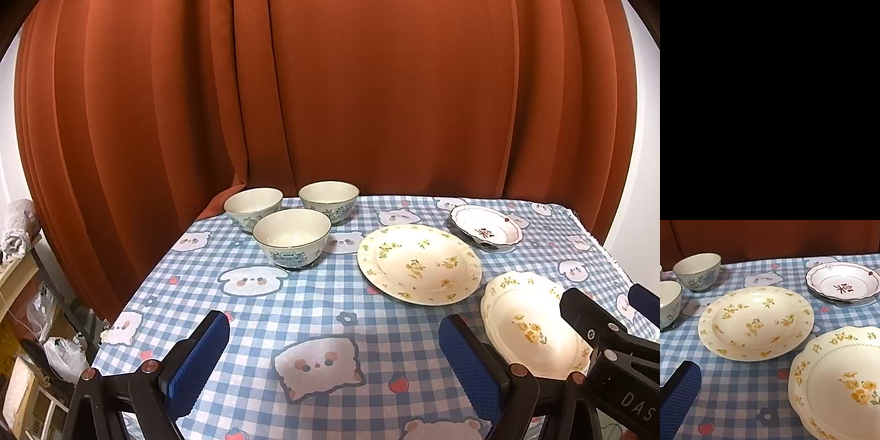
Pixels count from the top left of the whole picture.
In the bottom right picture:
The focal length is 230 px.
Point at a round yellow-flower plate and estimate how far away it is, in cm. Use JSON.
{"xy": [756, 321], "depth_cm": 42.8}
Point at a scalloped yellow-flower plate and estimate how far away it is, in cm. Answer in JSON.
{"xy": [861, 384], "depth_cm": 30.0}
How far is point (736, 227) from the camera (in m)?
0.60
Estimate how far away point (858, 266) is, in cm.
55.8
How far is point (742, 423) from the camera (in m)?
0.26
